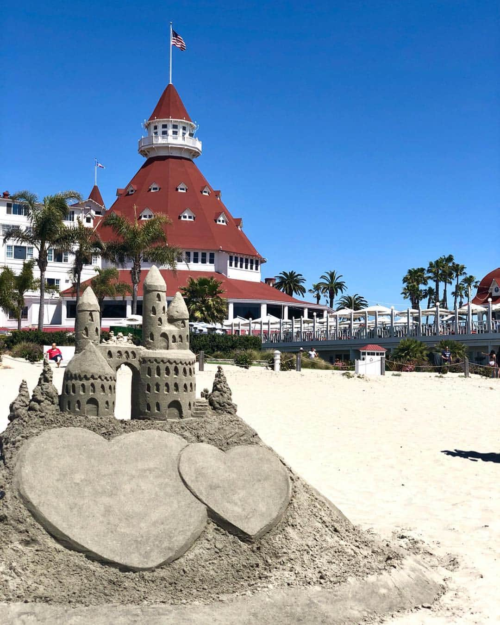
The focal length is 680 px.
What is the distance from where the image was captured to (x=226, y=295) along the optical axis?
176 feet

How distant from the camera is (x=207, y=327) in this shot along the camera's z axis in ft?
124

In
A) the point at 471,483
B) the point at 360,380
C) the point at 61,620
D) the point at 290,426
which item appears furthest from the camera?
the point at 360,380

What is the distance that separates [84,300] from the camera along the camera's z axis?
9.16 meters

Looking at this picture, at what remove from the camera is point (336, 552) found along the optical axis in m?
7.64

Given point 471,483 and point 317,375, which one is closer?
point 471,483

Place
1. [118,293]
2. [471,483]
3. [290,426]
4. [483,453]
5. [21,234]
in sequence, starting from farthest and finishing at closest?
[118,293]
[21,234]
[290,426]
[483,453]
[471,483]

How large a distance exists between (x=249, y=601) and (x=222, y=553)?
2.00 ft

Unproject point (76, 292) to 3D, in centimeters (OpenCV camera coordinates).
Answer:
(-1305, -148, 5109)

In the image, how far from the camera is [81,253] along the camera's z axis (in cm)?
3747

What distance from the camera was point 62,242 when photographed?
1491 inches

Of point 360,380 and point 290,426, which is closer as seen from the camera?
point 290,426

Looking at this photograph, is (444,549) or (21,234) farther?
(21,234)

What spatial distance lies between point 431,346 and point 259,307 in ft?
74.4

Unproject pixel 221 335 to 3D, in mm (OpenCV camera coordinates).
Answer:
(-1516, 1265, 36844)

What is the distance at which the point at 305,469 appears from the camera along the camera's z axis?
41.3 feet

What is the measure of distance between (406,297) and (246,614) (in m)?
72.4

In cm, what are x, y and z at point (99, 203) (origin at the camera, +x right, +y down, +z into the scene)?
(-1618, -1170, 7306)

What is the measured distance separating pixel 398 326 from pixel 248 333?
1051 centimetres

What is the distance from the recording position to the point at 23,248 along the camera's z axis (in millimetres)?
56969

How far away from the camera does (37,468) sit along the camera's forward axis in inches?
292

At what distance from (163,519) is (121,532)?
46cm

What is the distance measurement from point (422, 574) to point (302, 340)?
35.6 metres
